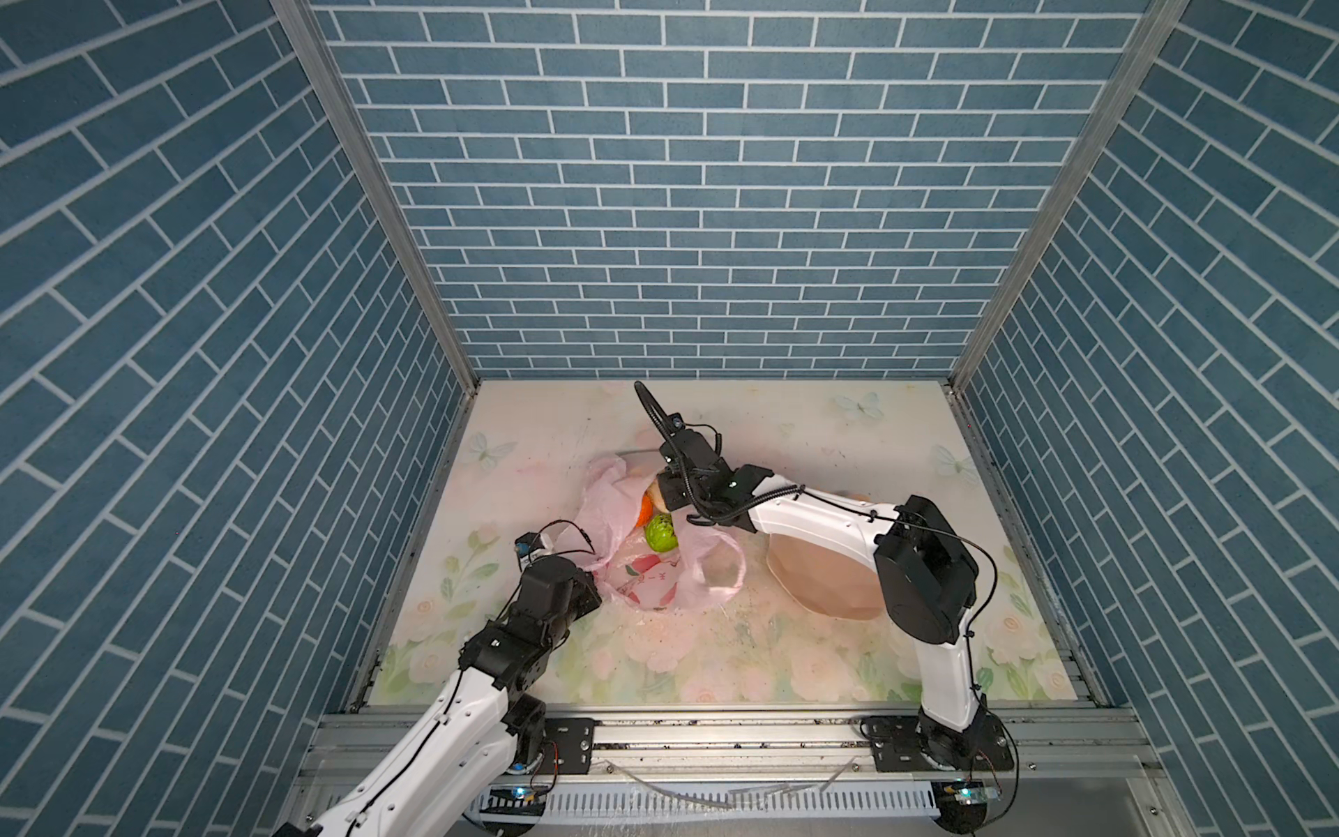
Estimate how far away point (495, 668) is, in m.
0.574
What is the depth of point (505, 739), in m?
0.620
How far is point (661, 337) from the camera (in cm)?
117.8
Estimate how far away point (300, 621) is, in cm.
73.1
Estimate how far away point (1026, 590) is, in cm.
91.5
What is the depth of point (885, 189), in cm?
91.6
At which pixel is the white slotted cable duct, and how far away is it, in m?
(595, 799), 0.715 m
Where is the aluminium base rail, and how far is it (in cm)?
(633, 748), 76.3 cm
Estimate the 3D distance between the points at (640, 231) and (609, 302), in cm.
18.4
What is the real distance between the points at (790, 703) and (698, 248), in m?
0.819
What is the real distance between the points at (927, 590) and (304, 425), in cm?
83.8
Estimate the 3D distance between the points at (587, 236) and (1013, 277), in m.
0.850
